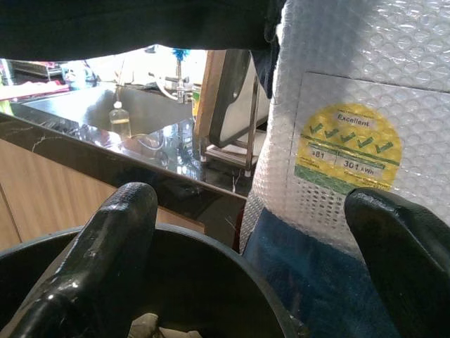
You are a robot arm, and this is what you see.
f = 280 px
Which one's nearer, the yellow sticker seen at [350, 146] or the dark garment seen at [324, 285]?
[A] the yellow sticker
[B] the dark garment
[A]

